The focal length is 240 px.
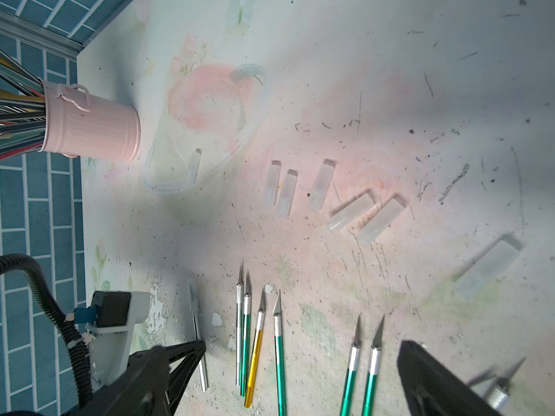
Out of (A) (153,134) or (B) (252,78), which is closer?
(B) (252,78)

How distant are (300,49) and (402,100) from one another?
0.109 meters

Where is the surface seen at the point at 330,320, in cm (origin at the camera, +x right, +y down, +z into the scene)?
(4.9, 9.8, 22.0)

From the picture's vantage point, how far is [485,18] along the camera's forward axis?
0.521 feet

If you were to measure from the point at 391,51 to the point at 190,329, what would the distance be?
37.9 centimetres

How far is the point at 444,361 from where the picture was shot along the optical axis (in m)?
0.170

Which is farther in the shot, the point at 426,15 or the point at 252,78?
the point at 252,78

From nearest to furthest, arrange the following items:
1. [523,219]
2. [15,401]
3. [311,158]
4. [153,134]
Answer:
[523,219] < [311,158] < [153,134] < [15,401]

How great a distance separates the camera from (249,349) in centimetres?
27.6

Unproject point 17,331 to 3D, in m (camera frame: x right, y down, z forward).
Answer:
(-0.578, 0.256, 0.519)

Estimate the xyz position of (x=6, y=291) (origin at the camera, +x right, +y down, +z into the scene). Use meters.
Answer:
(-0.584, 0.167, 0.506)

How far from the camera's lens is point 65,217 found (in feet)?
1.921

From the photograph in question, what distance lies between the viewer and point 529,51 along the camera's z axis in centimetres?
14.7

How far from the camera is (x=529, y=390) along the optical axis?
145 millimetres

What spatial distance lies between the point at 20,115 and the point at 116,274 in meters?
0.294

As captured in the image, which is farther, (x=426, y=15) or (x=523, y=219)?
(x=426, y=15)

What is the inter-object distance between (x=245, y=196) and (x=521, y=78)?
233mm

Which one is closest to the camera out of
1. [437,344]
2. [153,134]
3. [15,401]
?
[437,344]

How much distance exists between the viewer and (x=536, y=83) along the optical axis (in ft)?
0.477

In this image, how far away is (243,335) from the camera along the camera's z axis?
276 millimetres

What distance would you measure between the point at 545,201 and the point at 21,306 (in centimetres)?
85.2

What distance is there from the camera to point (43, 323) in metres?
0.554

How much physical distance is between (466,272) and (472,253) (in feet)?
0.042
